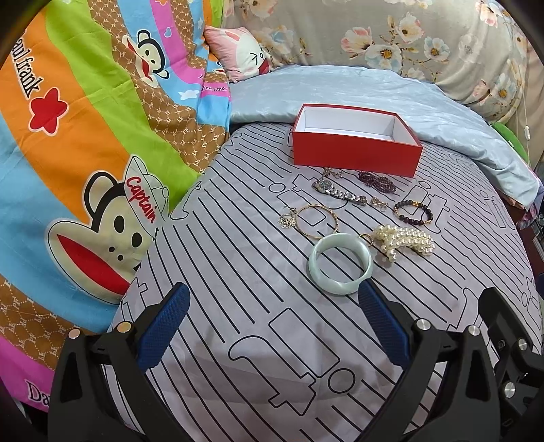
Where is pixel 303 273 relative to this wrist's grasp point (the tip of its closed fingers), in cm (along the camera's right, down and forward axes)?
(3.5, 2.4, 9.6)

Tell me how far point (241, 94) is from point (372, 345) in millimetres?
767

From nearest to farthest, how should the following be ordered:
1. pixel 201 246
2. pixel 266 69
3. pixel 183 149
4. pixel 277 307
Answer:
pixel 277 307, pixel 201 246, pixel 183 149, pixel 266 69

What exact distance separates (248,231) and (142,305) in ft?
0.555

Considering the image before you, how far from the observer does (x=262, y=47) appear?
91.7cm

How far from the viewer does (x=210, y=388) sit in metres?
0.143

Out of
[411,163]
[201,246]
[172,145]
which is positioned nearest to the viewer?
[201,246]

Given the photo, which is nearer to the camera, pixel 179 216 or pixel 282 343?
pixel 282 343

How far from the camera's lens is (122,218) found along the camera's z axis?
24.9 centimetres

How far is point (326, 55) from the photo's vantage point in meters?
0.882

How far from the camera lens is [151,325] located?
68 mm

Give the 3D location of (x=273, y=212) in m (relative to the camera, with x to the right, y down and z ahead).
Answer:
(0.002, -0.011, 0.291)

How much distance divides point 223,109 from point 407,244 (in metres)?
0.536

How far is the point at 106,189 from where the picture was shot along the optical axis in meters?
0.223

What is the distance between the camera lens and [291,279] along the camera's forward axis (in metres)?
0.222

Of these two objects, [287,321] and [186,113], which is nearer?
[287,321]

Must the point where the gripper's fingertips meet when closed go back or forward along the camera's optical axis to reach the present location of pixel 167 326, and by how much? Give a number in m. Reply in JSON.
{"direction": "back", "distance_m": 0.050}

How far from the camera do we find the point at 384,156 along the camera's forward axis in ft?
0.995

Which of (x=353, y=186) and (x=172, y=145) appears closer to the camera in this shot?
(x=353, y=186)

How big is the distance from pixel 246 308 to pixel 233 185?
20.3 centimetres

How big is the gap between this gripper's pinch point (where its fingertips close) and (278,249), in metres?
0.120

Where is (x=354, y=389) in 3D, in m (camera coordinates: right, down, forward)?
(0.075, 0.152, 0.132)

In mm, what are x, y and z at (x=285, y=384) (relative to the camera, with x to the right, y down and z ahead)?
(12, 146, 145)

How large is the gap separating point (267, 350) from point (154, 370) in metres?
0.126

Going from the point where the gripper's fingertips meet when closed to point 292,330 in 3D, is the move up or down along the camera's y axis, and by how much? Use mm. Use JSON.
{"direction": "down", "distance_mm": 72}

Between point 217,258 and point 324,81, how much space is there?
85.4 cm

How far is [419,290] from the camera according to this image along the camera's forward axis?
0.615ft
